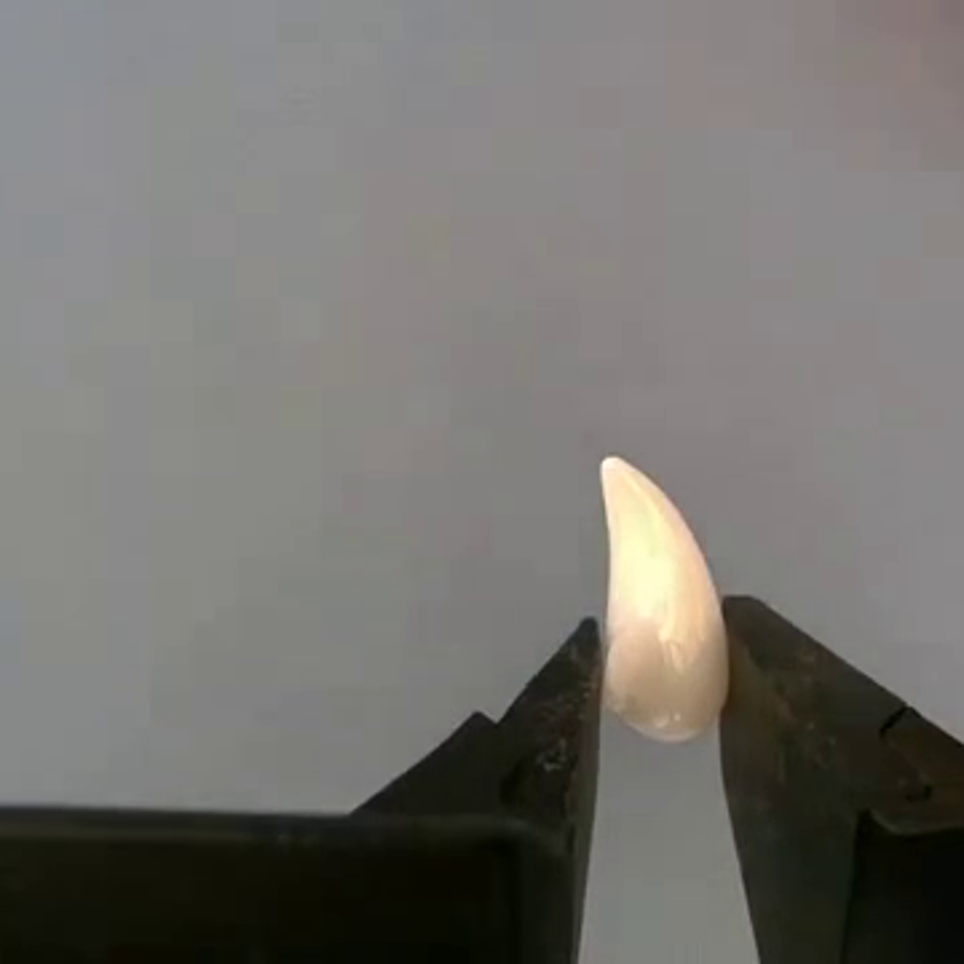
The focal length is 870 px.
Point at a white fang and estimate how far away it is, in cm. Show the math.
Pixel: (657, 603)
Opposite edges: (662, 490), (668, 739)
Size in the image = sqrt((668 - 662)^2 + (739 - 490)^2) = 249 px
Physical size: about 3.2 cm
Distance = focal length * physical size / size in the image = 870 * 3.2 / 249 = 11.2 cm
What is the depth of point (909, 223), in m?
0.140
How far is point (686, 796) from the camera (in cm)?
13.9
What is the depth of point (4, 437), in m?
0.134
